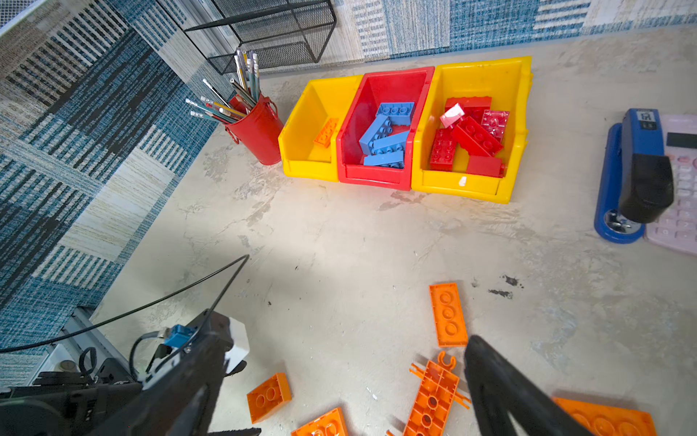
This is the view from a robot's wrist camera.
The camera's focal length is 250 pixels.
**Question:** Horizontal and vertical move so the jaws point at the red plastic bin at (390,87)? Reply in plain English.
**Answer:** 85 millimetres right and 81 millimetres up in the end effector's frame.

**Question:** For alignment with the plain yellow bin at (497,79), how much vertical motion in the tool frame does the gripper need? Reply in plain English.
**Answer:** Go 91 millimetres up.

**Question:** Which one is the hand closer to, the orange studded plastic brick at (451,329) or the blue stapler? Reply in plain English.
**Answer:** Go with the orange studded plastic brick.

**Question:** Lateral shift needed to align the end effector with the plain yellow bin at (497,79)? Reply in plain English.
**Answer:** 221 millimetres right to line up with the plain yellow bin at (497,79).

